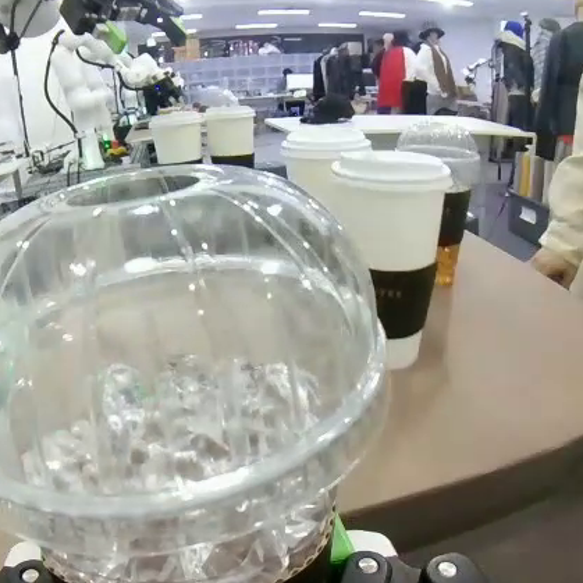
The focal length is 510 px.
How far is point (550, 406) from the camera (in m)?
0.336
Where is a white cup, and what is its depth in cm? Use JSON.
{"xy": [176, 131], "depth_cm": 74.6}
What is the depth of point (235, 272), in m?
0.083
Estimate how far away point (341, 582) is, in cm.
9.2
